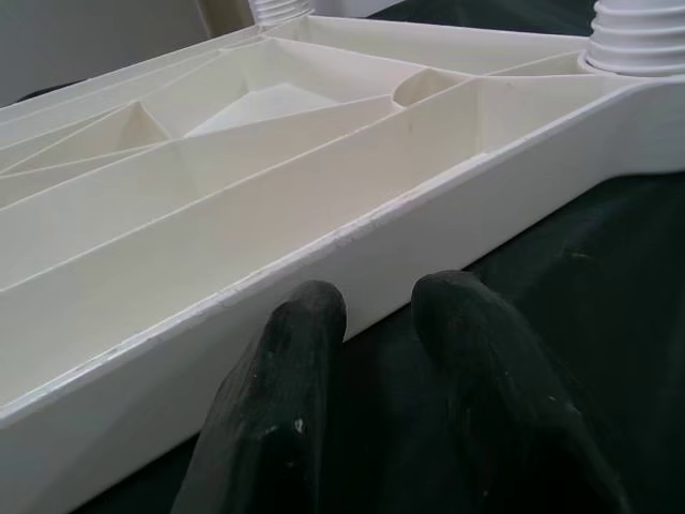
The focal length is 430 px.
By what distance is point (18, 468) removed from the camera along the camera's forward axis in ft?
0.264

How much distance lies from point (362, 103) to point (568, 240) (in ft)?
0.285

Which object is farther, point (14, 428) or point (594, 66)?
point (594, 66)

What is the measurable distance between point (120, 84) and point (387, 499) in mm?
284

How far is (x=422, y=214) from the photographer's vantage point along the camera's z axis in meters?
0.106

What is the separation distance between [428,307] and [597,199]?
9.2 centimetres

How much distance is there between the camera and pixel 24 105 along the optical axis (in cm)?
25.9

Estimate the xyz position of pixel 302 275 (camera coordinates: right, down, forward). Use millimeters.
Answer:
(-10, 5, 96)

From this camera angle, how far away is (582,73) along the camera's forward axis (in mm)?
145

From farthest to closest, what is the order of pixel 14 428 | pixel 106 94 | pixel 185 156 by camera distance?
pixel 106 94
pixel 185 156
pixel 14 428

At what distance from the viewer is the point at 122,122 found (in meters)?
0.227

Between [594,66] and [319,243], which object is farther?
[594,66]

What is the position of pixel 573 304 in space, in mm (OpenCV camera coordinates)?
(59, 14, 113)

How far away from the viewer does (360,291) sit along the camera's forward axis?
0.108 metres

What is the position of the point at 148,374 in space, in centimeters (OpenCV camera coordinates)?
(-4.0, 2.4, 8.7)

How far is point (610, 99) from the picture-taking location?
120 mm

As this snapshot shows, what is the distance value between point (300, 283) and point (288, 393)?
3.8 centimetres

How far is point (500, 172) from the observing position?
0.114 metres

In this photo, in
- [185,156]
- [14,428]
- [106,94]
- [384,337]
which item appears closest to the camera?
[14,428]

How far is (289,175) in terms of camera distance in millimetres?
128

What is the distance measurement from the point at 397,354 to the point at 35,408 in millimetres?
77

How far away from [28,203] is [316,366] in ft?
0.444

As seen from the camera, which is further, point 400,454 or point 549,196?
point 549,196
